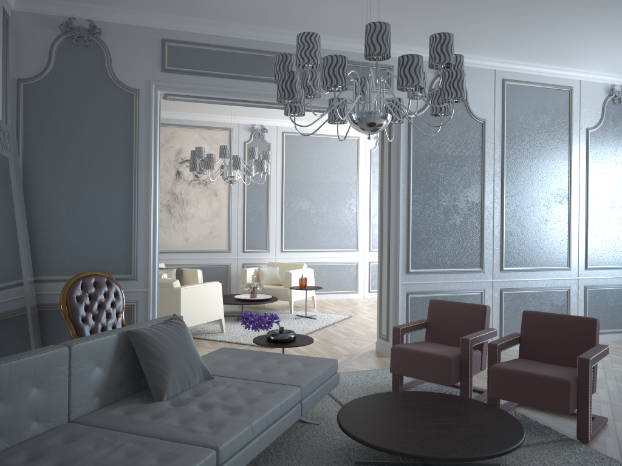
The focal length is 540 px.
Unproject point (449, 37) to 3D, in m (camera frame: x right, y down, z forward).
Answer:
(0.63, -0.85, 2.46)

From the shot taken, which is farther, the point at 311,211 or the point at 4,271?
the point at 311,211

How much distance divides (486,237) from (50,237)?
3725 mm

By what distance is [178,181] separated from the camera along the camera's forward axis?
304 inches

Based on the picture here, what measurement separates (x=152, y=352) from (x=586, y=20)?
153 inches

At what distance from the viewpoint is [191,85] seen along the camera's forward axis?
13.7 feet

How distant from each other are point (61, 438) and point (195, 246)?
230 inches

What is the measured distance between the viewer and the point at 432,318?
13.0 feet

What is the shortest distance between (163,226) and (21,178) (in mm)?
3857

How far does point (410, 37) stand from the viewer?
4.48 meters

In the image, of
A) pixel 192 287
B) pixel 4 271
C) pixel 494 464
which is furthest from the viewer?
pixel 192 287

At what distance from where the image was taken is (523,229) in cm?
521

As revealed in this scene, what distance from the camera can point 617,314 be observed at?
18.4 ft

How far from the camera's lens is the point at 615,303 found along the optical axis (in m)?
5.59

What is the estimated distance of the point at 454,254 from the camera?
496 cm

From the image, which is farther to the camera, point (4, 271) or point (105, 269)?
point (105, 269)

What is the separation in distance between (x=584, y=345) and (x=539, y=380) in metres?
0.51

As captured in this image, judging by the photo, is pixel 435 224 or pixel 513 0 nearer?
pixel 513 0

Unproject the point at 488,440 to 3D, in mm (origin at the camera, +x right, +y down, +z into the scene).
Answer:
(774, 950, 2354)

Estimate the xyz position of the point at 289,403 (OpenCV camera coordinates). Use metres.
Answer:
(-0.10, 0.84, 2.53)

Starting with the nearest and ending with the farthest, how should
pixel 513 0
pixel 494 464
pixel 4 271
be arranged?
pixel 494 464, pixel 4 271, pixel 513 0

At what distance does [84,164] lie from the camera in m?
3.94

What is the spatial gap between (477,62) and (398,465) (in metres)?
3.77
